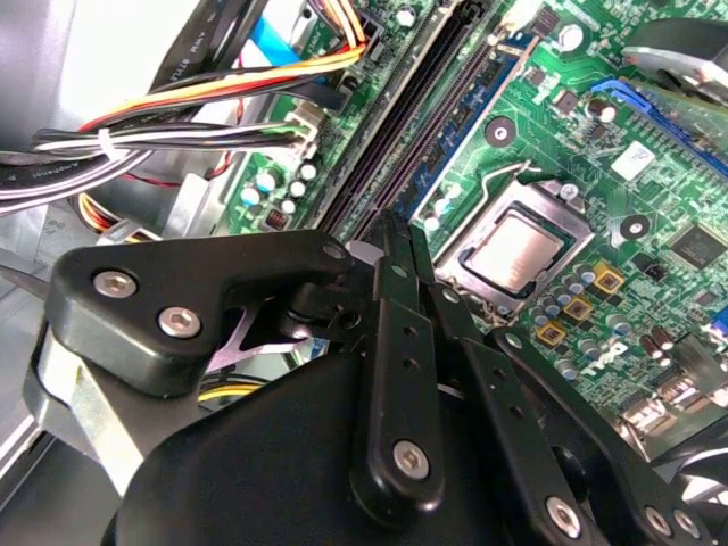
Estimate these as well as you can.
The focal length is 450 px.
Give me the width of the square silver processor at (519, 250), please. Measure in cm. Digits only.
3.3
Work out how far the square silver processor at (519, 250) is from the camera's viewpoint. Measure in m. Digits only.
0.196
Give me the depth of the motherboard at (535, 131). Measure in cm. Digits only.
17.5
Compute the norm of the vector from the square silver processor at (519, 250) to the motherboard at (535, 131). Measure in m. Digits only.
0.050
